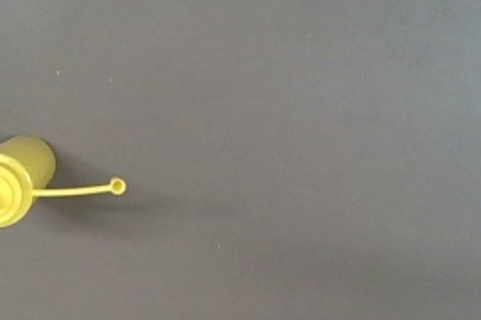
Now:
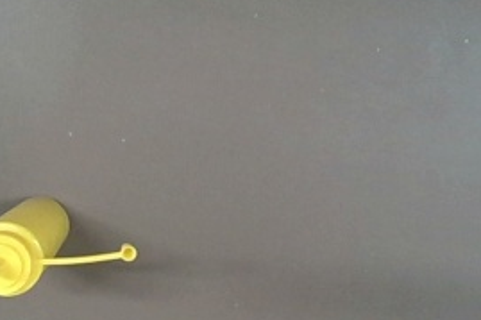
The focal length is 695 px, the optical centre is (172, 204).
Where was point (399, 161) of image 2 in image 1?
[382, 108]
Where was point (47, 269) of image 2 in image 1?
[37, 200]
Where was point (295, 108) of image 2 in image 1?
[282, 51]
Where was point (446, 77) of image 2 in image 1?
[430, 25]
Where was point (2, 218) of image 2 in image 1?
out of view
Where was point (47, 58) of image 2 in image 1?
out of view
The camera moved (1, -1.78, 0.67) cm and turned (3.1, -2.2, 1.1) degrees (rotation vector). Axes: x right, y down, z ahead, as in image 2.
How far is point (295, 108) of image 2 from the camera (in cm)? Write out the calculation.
Match in image 1: (282, 51)
Lens distortion: small
Corrected for the turn = (282, 51) rotated by (-3.1, 2.2, -1.1) degrees = (306, 87)
Shift in y = 87 - 108 = -21 px
Pixels from centre = 87 - 204 = -117 px
Depth = (focal length * move down - pixels from centre * move ahead) / shift = (695 * (-1.78) - (-117) * 0.67) / (-21) = (-1237.1 - (-78.39)) / (-21) = -1158.71 / (-21) = 55.2 cm
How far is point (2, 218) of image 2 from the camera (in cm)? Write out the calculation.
Match in image 1: out of view, so can't triangulate
Depth by eye ≈ 46.0 cm
